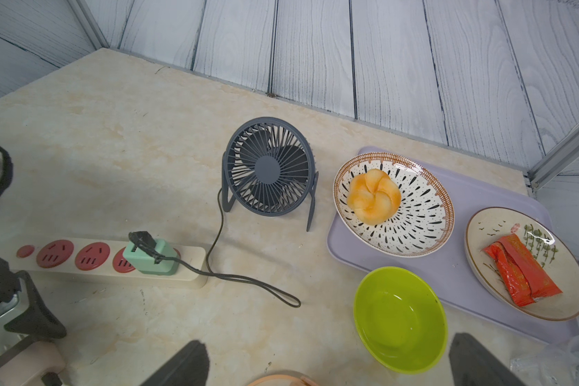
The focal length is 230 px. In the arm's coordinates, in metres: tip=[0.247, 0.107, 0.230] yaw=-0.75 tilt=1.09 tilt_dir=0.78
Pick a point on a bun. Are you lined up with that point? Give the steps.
Bun: pixel (373, 196)
Where the gripper would land if lowered straight down: (303, 375)
Gap right in the image ≈ 0.100 m
Gap up in the image ≈ 0.218 m
Image right, in the arm's axes = (cos(yaw), sin(yaw)) = (cos(-0.75), sin(-0.75)) = (0.732, -0.682)
Image up, in the arm's axes = (-sin(yaw), cos(yaw)) = (0.682, 0.732)
Move = gap right * image right + gap up * image up = 0.100 * (0.732, -0.682) + 0.218 * (0.682, 0.732) = (0.222, 0.091) m
New position = tip + move = (0.247, 0.107) + (0.222, 0.091) = (0.469, 0.198) m
Length of the move = sqrt(0.222^2 + 0.091^2) = 0.240 m
Lined up (within 0.02 m)? 0.240 >= 0.02, so no
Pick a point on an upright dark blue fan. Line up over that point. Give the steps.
Upright dark blue fan: pixel (269, 166)
Where the gripper would land if lowered straight down: (303, 375)
Gap right in the image ≈ -0.059 m
Gap up in the image ≈ 0.217 m
Image right, in the arm's axes = (cos(yaw), sin(yaw)) = (cos(-0.75), sin(-0.75)) = (0.732, -0.682)
Image up, in the arm's axes = (-sin(yaw), cos(yaw)) = (0.682, 0.732)
Move = gap right * image right + gap up * image up = -0.059 * (0.732, -0.682) + 0.217 * (0.682, 0.732) = (0.105, 0.199) m
New position = tip + move = (0.247, 0.107) + (0.105, 0.199) = (0.352, 0.306) m
Length of the move = sqrt(0.105^2 + 0.199^2) = 0.225 m
Already lined up (within 0.02 m)? 0.225 >= 0.02, so no
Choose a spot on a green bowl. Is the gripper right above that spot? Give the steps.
Green bowl: pixel (399, 316)
Where the gripper would land if lowered straight down: (303, 375)
Gap right in the image ≈ 0.123 m
Gap up in the image ≈ 0.060 m
Image right, in the arm's axes = (cos(yaw), sin(yaw)) = (cos(-0.75), sin(-0.75)) = (0.732, -0.682)
Image up, in the arm's axes = (-sin(yaw), cos(yaw)) = (0.682, 0.732)
Move = gap right * image right + gap up * image up = 0.123 * (0.732, -0.682) + 0.060 * (0.682, 0.732) = (0.131, -0.040) m
New position = tip + move = (0.247, 0.107) + (0.131, -0.040) = (0.378, 0.067) m
Length of the move = sqrt(0.131^2 + (-0.040)^2) = 0.137 m
Lined up (within 0.02 m)? 0.137 >= 0.02, so no
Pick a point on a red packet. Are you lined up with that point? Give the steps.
Red packet: pixel (525, 268)
Where the gripper would land if lowered straight down: (303, 375)
Gap right in the image ≈ 0.319 m
Gap up in the image ≈ 0.125 m
Image right, in the arm's axes = (cos(yaw), sin(yaw)) = (cos(-0.75), sin(-0.75)) = (0.732, -0.682)
Image up, in the arm's axes = (-sin(yaw), cos(yaw)) = (0.682, 0.732)
Move = gap right * image right + gap up * image up = 0.319 * (0.732, -0.682) + 0.125 * (0.682, 0.732) = (0.319, -0.126) m
New position = tip + move = (0.247, 0.107) + (0.319, -0.126) = (0.566, -0.019) m
Length of the move = sqrt(0.319^2 + (-0.126)^2) = 0.343 m
Lined up (within 0.02 m)? 0.343 >= 0.02, so no
